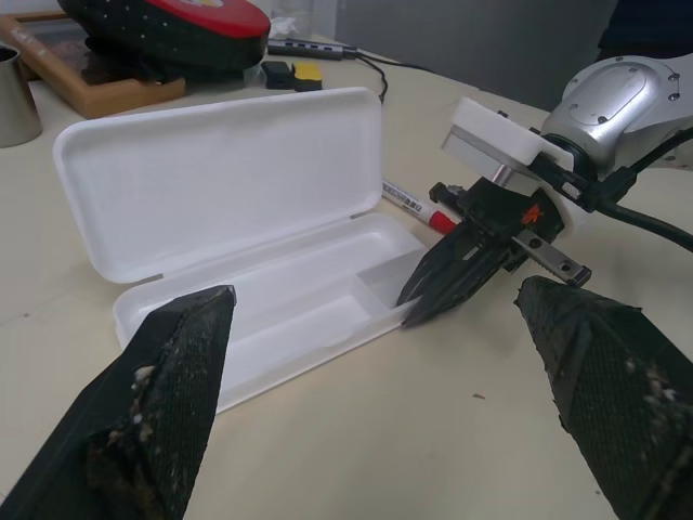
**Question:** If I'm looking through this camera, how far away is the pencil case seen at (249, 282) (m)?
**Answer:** roughly 0.281 metres

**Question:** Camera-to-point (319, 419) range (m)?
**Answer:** roughly 0.215 metres

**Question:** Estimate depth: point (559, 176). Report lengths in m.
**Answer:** roughly 0.196 metres

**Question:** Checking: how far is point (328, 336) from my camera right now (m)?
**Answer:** roughly 0.250 metres

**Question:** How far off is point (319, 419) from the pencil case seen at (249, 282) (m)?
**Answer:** roughly 0.106 metres

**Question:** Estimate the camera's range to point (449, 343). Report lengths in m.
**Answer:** roughly 0.261 metres

